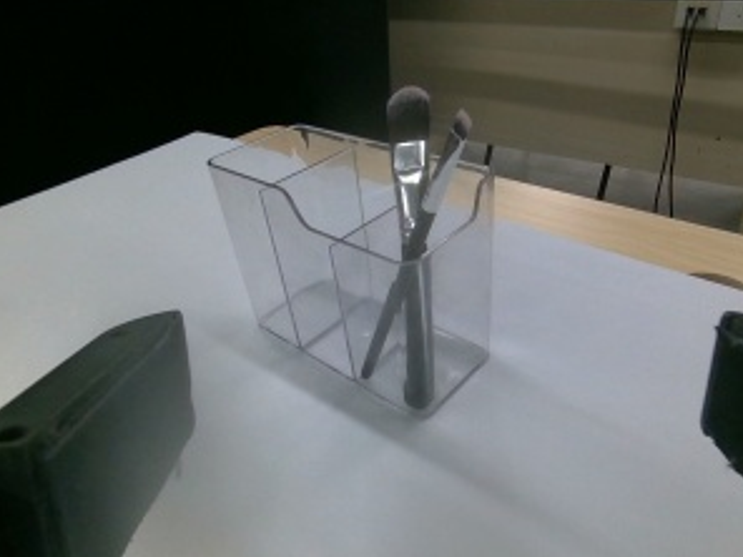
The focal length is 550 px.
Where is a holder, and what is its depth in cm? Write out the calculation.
Position in the image: (315, 166)
Opposite edges: (232, 239), (491, 300)
Size in pixels = √((491 − 232)² + (300 − 239)²) = 266 px
True size ≈ 13.2 cm
Depth = focal length × true size ÷ size in pixels = 550 × 13.2 ÷ 266 = 27.3 cm
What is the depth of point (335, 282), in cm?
23.3
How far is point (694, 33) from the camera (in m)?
1.147
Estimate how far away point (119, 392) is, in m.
0.069
